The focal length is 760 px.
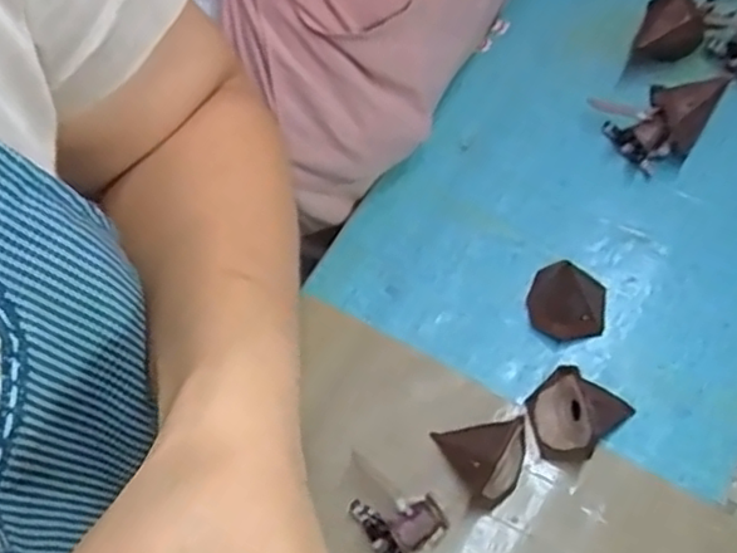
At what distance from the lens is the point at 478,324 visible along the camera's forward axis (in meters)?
0.623

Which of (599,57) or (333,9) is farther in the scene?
(599,57)

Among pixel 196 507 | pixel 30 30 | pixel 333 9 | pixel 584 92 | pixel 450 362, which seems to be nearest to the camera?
pixel 196 507

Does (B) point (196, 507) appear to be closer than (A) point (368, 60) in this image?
Yes

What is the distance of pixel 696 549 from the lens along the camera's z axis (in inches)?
20.72

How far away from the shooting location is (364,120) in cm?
58.2

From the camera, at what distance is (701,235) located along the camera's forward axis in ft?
2.155

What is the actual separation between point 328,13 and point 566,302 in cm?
28.2

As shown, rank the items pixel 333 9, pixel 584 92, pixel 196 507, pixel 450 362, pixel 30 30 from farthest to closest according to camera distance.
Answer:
1. pixel 584 92
2. pixel 450 362
3. pixel 333 9
4. pixel 30 30
5. pixel 196 507

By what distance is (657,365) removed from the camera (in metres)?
0.604

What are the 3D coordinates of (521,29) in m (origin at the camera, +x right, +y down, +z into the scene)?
(0.158, -0.255, 0.788)

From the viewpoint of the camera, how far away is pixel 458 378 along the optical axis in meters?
0.591

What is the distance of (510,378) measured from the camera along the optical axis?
0.599m

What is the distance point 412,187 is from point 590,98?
18.8 cm

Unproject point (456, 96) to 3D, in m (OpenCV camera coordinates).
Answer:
(0.085, -0.174, 0.738)

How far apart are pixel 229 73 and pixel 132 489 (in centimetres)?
21.6

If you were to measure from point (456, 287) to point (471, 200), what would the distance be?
0.294ft

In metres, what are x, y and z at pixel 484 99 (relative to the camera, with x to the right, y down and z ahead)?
(0.111, -0.170, 0.736)

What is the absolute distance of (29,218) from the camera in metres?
0.215

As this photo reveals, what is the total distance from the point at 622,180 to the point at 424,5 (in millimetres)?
256

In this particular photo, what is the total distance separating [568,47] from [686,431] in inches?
15.84

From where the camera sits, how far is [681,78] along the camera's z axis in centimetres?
67.3

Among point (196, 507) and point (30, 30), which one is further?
point (30, 30)
